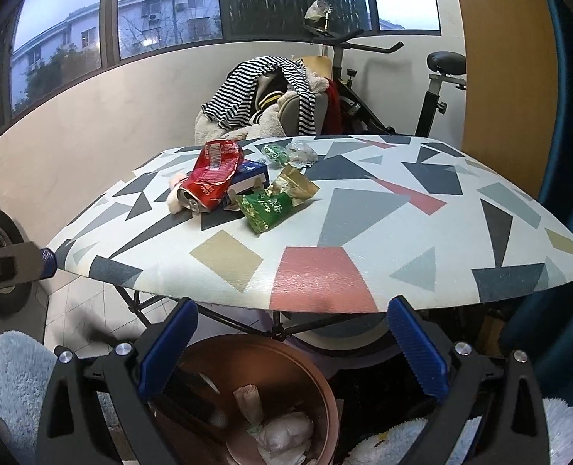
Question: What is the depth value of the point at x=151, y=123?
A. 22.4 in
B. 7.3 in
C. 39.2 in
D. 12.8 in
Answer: C

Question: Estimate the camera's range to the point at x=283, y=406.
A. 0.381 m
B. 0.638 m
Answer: A

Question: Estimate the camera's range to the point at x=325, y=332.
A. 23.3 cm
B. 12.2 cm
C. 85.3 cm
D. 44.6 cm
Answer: D

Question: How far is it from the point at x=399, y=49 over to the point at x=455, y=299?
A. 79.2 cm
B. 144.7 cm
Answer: B

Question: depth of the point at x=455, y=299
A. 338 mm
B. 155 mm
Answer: B

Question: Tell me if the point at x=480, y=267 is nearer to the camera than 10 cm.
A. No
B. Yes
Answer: A

